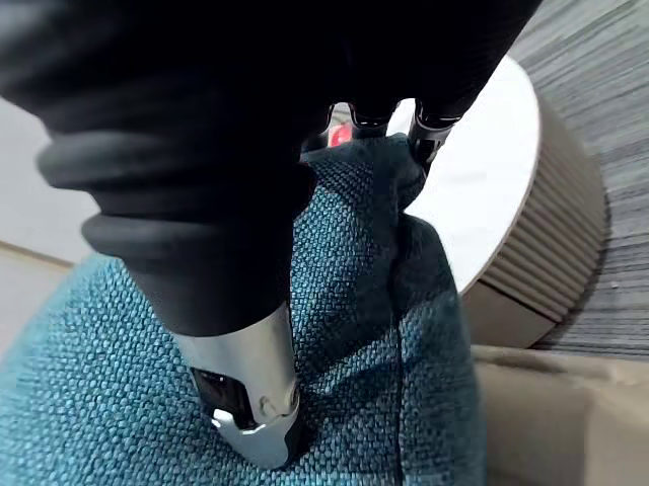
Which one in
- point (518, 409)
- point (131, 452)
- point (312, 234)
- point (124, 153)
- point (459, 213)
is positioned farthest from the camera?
point (459, 213)

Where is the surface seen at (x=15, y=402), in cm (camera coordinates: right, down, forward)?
(-7.3, 3.6, 7.3)

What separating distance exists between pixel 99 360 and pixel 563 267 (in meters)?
0.558

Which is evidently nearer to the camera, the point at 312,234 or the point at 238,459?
the point at 238,459

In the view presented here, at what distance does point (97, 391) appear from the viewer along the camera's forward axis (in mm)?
76

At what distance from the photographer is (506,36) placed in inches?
2.42

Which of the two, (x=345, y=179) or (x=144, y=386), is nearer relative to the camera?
(x=144, y=386)

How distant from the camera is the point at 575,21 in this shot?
0.713 meters

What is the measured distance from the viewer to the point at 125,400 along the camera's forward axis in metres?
0.075

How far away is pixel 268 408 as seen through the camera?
72mm

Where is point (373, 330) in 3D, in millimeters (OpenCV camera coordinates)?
(18, 24, 98)

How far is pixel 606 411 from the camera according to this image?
18.8 cm

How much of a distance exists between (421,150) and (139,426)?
0.443ft

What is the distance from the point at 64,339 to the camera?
0.266 ft

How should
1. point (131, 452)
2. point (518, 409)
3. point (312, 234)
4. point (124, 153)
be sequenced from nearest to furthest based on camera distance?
point (124, 153) < point (131, 452) < point (312, 234) < point (518, 409)

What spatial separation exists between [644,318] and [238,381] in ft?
1.968

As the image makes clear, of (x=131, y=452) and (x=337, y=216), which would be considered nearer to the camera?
(x=131, y=452)

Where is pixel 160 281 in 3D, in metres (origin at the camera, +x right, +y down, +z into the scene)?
(-0.030, 0.005, 0.058)

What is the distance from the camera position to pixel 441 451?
0.287 feet

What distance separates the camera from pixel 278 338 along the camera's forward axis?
6.9 cm

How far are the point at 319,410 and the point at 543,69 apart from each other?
3.257 feet

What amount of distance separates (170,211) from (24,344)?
7.1 centimetres

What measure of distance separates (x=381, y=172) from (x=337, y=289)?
51 mm
